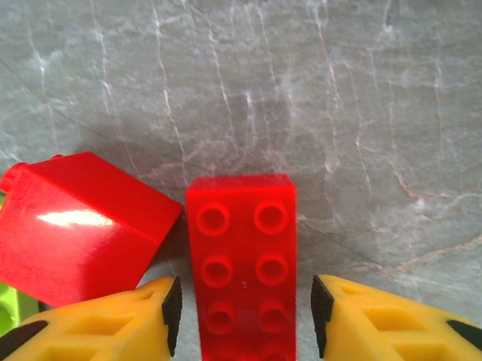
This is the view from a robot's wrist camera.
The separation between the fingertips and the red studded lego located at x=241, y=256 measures 17 millimeters.
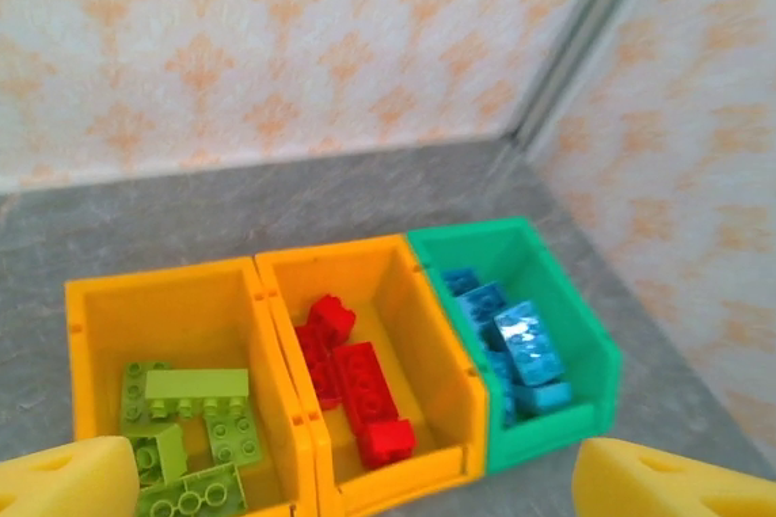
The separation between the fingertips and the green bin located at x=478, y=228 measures 373 millimeters.
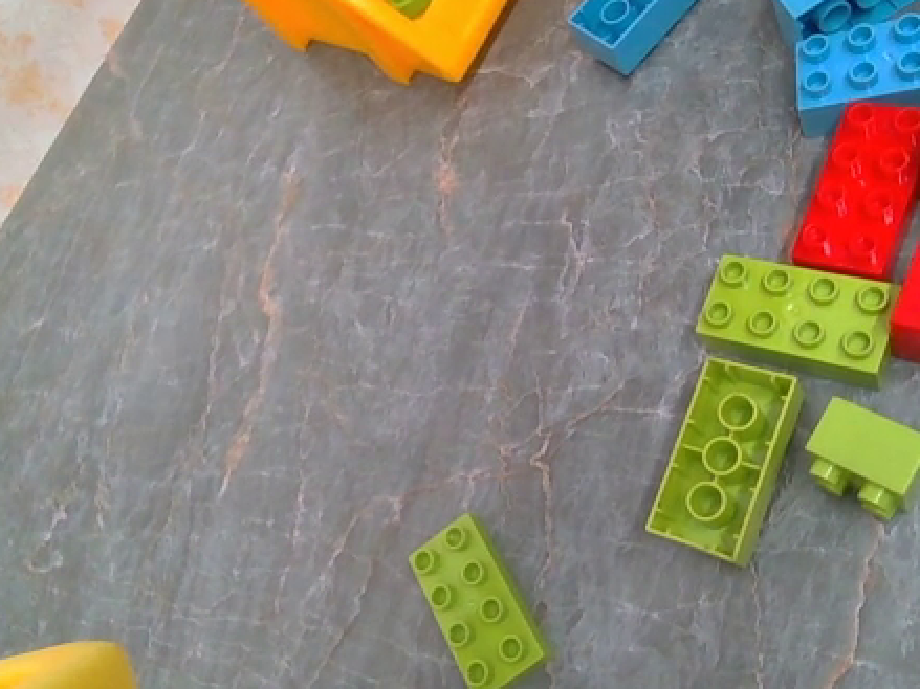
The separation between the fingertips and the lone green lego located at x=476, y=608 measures 219 millimeters.
